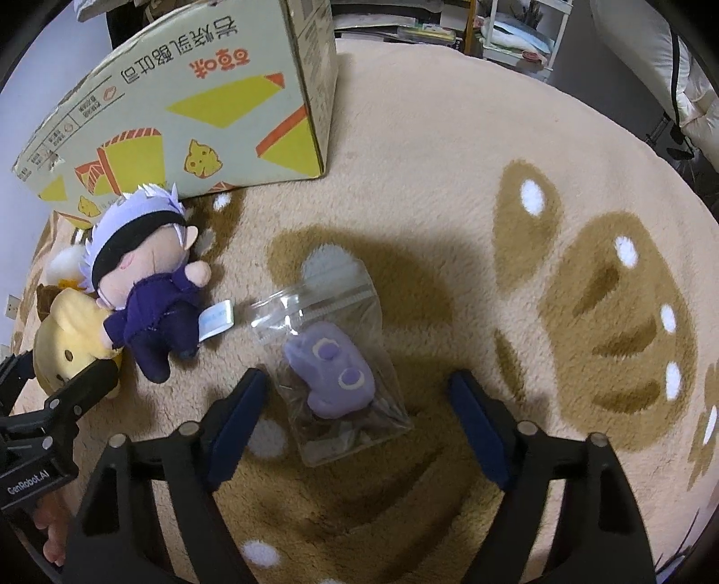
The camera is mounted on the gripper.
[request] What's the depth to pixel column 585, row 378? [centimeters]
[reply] 10.2 cm from the camera.
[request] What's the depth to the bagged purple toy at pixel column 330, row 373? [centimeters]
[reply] 10.7 cm from the camera.
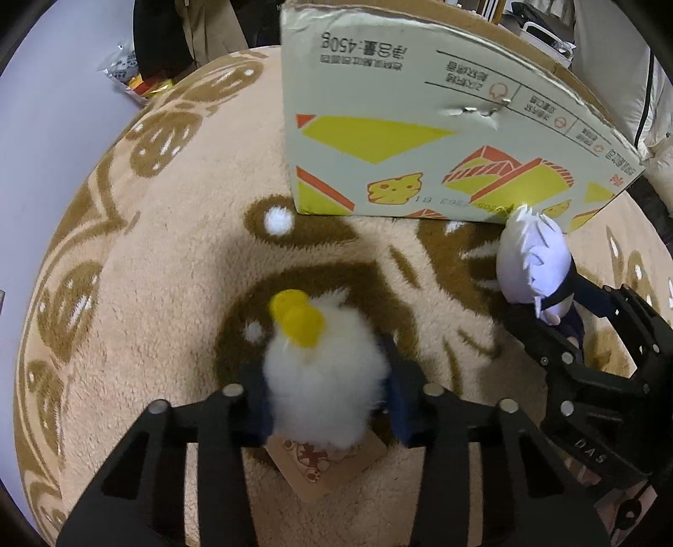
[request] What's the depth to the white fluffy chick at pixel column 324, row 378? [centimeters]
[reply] 9.0 cm from the camera.
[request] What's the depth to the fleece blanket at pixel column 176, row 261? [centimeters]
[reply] 13.9 cm from the camera.
